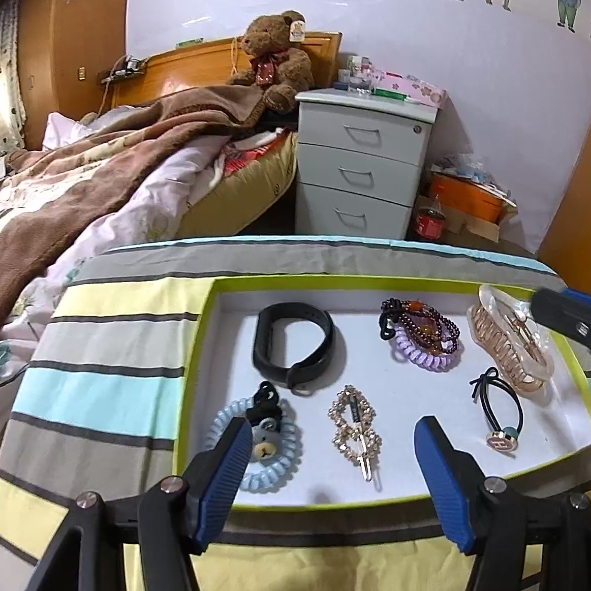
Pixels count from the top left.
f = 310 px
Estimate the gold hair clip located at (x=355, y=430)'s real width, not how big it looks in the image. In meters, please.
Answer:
About 0.026 meters
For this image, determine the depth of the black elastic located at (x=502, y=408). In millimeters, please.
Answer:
About 199 millimeters
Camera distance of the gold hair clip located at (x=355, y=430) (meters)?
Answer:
About 0.180 meters
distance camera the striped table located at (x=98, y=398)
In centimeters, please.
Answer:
About 17.3 centimeters
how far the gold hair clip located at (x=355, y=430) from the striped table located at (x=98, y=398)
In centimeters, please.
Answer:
About 17.9 centimeters
